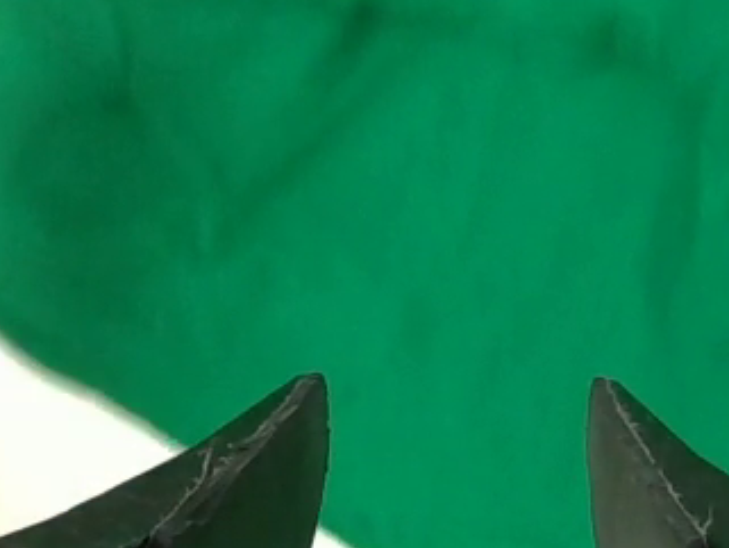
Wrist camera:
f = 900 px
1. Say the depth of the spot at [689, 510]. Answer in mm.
About 86 mm.
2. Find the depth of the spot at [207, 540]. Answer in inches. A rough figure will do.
About 4 in.
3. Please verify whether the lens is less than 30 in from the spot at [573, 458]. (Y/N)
Y.
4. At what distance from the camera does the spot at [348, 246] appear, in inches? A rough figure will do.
About 14 in.
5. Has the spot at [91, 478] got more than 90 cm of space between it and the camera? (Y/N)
N.
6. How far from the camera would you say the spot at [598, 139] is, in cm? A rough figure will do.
About 30 cm.
